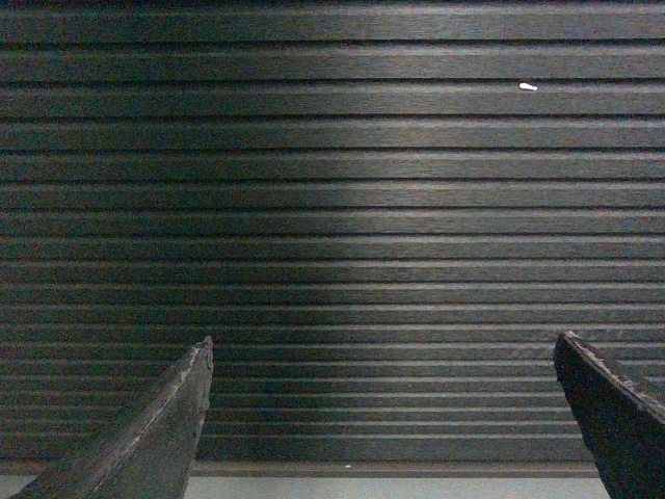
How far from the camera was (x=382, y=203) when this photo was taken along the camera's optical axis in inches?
12.37

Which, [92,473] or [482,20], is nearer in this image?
[92,473]

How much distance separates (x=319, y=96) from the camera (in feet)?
0.916

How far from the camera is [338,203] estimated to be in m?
0.314

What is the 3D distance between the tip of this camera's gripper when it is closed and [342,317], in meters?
0.267

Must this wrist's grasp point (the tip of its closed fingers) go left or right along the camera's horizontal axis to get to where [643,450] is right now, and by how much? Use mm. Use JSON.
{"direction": "right", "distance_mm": 43}

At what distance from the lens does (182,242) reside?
0.331 m

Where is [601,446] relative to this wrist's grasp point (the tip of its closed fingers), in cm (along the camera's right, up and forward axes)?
(4.2, -1.4, -1.9)

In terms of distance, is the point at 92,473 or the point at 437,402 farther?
the point at 437,402

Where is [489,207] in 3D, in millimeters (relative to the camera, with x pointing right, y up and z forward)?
(113, 38, 317)

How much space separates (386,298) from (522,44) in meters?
0.210

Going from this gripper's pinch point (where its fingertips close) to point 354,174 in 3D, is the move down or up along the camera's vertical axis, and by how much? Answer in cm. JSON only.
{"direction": "up", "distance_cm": 8.3}

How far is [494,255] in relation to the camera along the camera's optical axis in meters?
0.338

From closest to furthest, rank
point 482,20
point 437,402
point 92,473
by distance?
point 92,473 → point 482,20 → point 437,402

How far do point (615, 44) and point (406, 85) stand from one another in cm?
13.4

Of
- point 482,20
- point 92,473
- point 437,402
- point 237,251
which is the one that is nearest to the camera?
point 92,473

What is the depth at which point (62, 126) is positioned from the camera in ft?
0.955

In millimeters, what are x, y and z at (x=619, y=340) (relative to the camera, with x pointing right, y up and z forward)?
(254, -75, 378)

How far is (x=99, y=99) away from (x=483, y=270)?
0.312 m

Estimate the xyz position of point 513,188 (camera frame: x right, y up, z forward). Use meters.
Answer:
(0.128, 0.051, 0.309)

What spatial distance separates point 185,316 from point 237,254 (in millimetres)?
82

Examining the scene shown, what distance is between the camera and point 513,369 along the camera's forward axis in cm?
39.5

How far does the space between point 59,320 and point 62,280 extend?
4.5cm

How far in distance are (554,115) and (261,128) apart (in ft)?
0.661

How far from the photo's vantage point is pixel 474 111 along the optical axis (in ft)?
0.931

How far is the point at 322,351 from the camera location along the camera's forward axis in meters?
0.385
